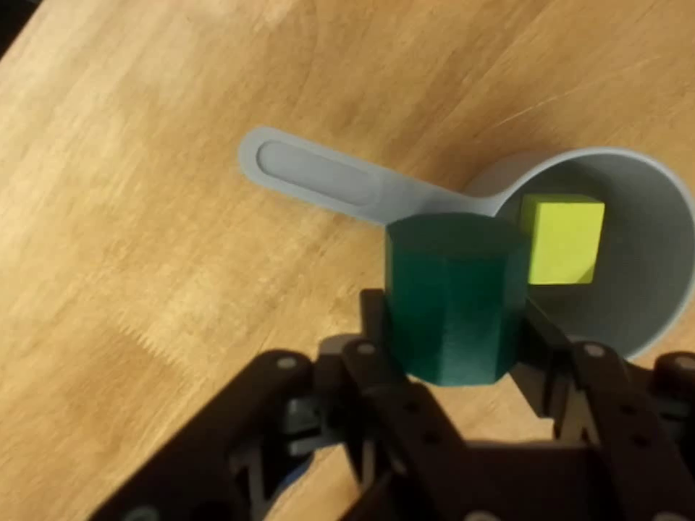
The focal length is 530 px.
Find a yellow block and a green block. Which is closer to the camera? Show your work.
Yellow block: at (565, 242), depth ≈ 19.6 cm
Green block: at (457, 297), depth ≈ 13.9 cm
Comparison: 13.9 < 19.6
Answer: green block
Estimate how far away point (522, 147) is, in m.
0.236
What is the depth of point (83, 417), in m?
0.253
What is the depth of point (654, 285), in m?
0.207
